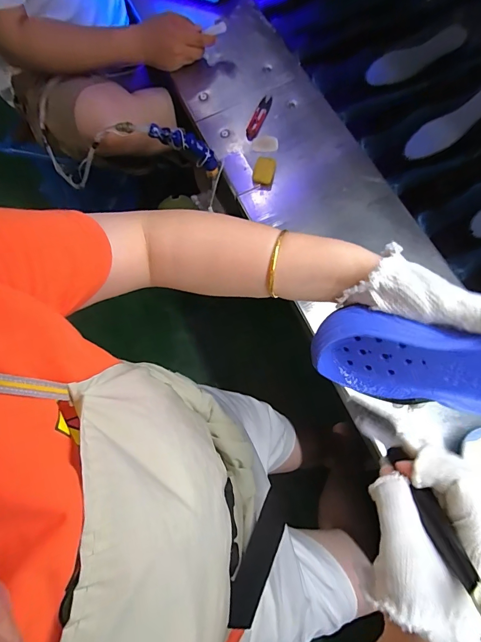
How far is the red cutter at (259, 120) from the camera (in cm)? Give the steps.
Opposite edges: (270, 95), (248, 140)
Physical span across the line of sight ≈ 9.5 cm
Span in the image = sqrt((270 - 248)^2 + (140 - 95)^2) = 50 px
Focal length ≈ 370 px
Depth = focal length * physical span / span in the image = 370 * 9.5 / 50 = 70.3 cm
